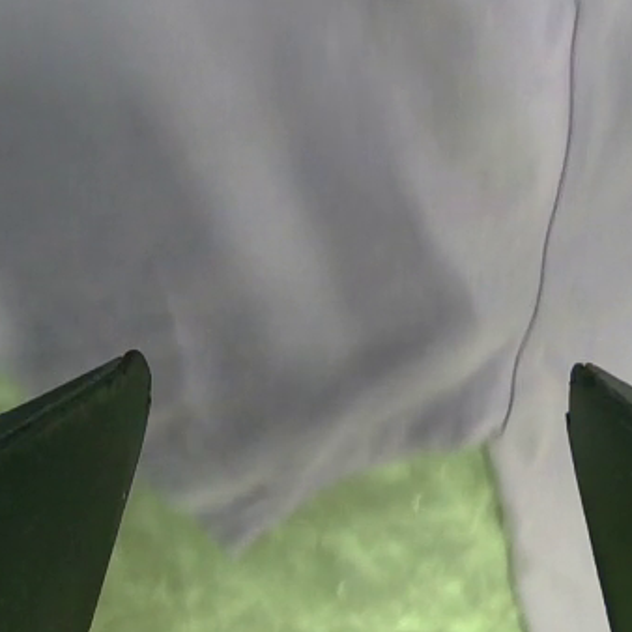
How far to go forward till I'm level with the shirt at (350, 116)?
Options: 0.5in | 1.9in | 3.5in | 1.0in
1.9in
